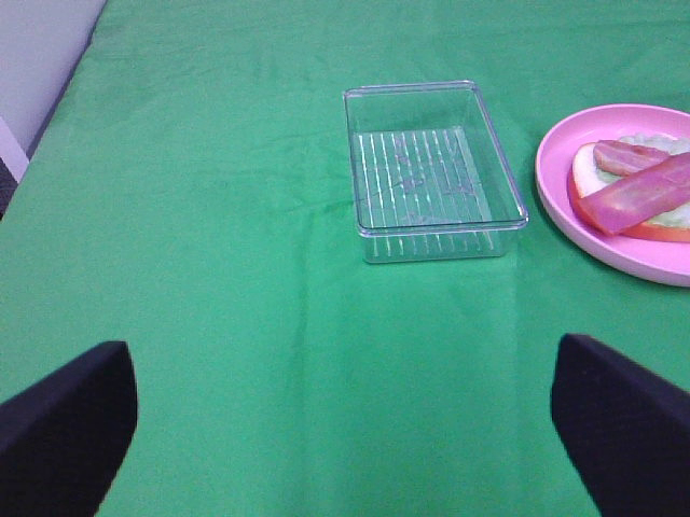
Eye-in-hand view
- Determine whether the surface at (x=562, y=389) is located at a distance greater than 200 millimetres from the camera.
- no
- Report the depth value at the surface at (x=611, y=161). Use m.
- 0.481 metres
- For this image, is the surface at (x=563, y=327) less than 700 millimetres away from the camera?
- yes
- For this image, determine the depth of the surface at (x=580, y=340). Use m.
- 0.113 metres
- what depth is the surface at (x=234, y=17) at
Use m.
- 0.729 metres
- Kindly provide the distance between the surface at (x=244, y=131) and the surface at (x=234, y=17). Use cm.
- 24.9 centimetres
